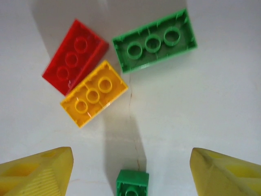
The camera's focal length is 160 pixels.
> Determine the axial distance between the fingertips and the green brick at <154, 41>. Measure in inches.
About 2.8 inches.
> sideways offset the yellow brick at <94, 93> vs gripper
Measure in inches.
Left 1.4 inches.
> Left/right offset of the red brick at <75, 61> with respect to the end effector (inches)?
Left 2.0 inches.
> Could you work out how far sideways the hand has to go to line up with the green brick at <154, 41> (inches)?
Right 0.7 inches.
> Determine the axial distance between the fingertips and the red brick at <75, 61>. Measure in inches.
About 3.1 inches.
